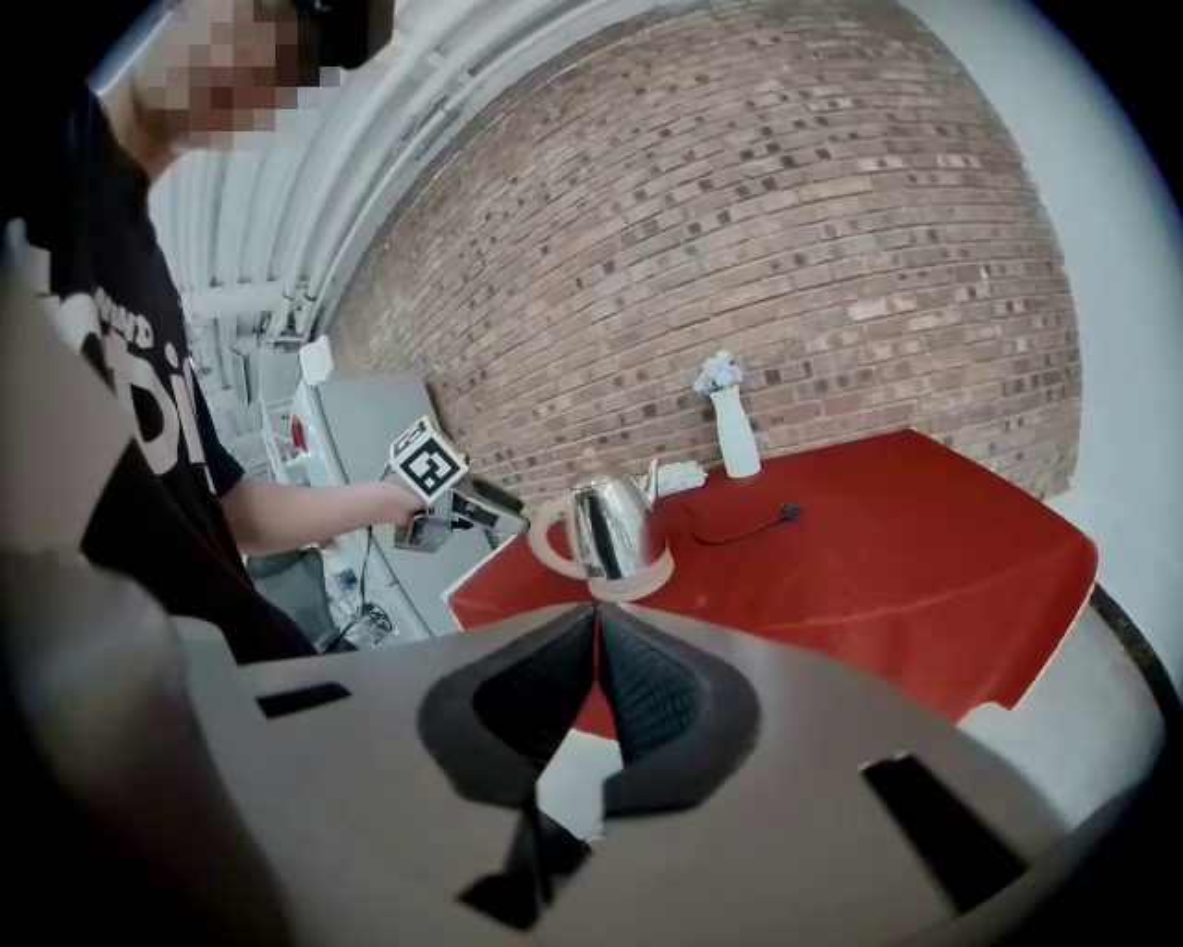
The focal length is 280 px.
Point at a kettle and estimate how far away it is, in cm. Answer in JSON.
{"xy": [618, 544], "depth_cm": 42.1}
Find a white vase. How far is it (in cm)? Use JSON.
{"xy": [736, 442], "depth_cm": 69.3}
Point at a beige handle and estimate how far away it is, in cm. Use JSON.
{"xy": [540, 524], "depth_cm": 42.6}
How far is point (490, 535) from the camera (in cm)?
140.6
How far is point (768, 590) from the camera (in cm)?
32.9
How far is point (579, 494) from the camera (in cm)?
42.8
